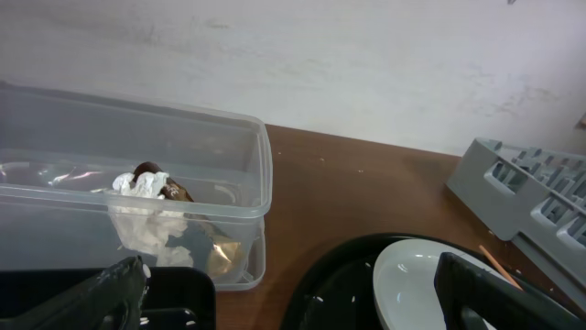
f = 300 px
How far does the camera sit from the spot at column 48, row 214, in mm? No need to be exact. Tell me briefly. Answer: The depth is 197 mm.
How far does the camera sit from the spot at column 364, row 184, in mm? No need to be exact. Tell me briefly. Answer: The depth is 507 mm.
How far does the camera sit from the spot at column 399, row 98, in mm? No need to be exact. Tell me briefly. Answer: The depth is 631 mm.
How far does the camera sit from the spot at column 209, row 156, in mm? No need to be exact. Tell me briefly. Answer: The depth is 386 mm.
